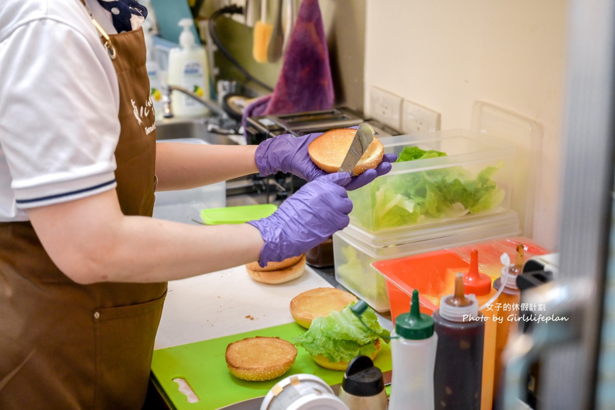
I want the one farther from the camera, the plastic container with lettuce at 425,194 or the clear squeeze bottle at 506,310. plastic container with lettuce
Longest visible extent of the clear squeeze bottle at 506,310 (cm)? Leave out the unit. 18
